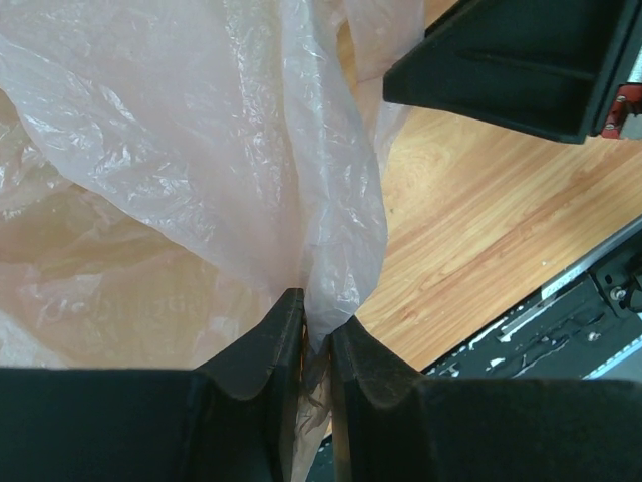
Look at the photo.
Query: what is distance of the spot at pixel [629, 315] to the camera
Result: The camera is 45.2 cm from the spot at pixel [629, 315].
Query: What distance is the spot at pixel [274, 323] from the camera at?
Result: I'd say 10.9 cm.
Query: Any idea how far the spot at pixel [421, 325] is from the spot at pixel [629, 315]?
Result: approx 22.6 cm
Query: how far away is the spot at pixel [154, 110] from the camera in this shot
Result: 20.0 cm.
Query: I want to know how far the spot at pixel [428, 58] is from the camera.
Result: About 16.5 cm from the camera.
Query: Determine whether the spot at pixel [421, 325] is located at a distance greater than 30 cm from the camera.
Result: Yes.
